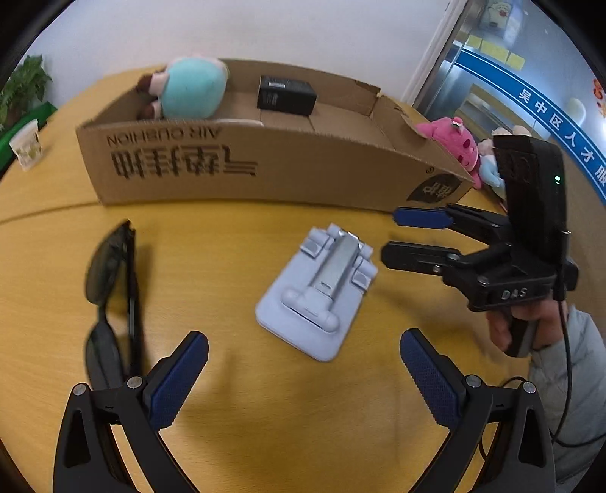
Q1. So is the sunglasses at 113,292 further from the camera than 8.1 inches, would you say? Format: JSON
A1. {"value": false}

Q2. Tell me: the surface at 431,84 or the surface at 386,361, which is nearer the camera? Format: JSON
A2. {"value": "surface at 386,361"}

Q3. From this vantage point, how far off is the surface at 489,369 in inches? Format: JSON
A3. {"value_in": 7.5}

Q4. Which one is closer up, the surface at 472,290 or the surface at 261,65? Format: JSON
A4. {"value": "surface at 472,290"}

